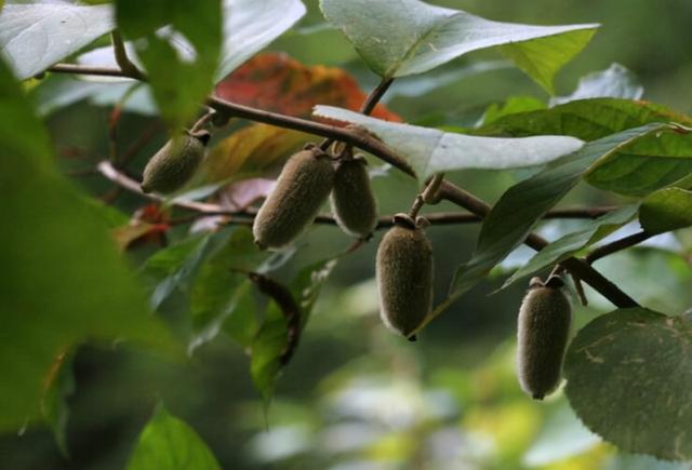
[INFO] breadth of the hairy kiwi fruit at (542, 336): 17 mm.
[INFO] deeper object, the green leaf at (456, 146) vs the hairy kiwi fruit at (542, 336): The hairy kiwi fruit.
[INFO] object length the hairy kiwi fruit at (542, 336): 44 mm.
